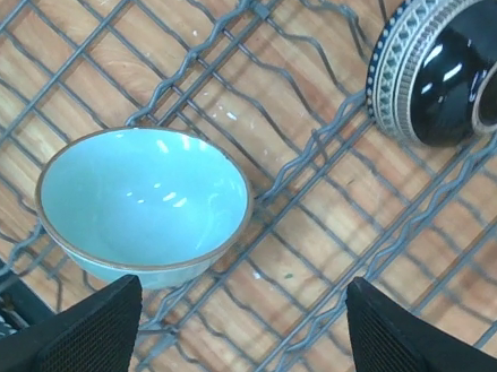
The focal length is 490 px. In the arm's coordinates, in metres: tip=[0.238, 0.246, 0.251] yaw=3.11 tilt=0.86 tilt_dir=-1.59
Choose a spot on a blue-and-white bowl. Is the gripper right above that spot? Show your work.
Blue-and-white bowl: pixel (144, 193)
Where the gripper would land: (260, 245)
Gap right in the image ≈ -0.069 m
Gap up in the image ≈ 0.036 m
Image right, in the arm's axes = (cos(yaw), sin(yaw)) = (cos(3.11), sin(3.11)) = (-1.000, 0.032)
Image up, in the arm's axes = (-sin(yaw), cos(yaw)) = (-0.032, -1.000)
Move = gap right × image right + gap up × image up = -0.069 × (-1.000, 0.032) + 0.036 × (-0.032, -1.000) = (0.068, -0.038) m
Target = tip + move = (0.238, 0.246) + (0.068, -0.038) = (0.306, 0.208) m
Distance to move = √(0.068² + (-0.038)²) = 0.078 m
Lined up (within 0.02 m)? 0.078 ≥ 0.02, so no
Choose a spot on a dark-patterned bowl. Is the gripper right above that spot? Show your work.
Dark-patterned bowl: pixel (451, 63)
Where the gripper would land: (260, 245)
Gap right in the image ≈ 0.111 m
Gap up in the image ≈ 0.109 m
Image right, in the arm's axes = (cos(yaw), sin(yaw)) = (cos(3.11), sin(3.11)) = (-1.000, 0.032)
Image up, in the arm's axes = (-sin(yaw), cos(yaw)) = (-0.032, -1.000)
Move = gap right × image right + gap up × image up = 0.111 × (-1.000, 0.032) + 0.109 × (-0.032, -1.000) = (-0.114, -0.105) m
Target = tip + move = (0.238, 0.246) + (-0.114, -0.105) = (0.124, 0.141) m
Distance to move = √((-0.114)² + (-0.105)²) = 0.155 m
Lined up (within 0.02 m)? 0.155 ≥ 0.02, so no
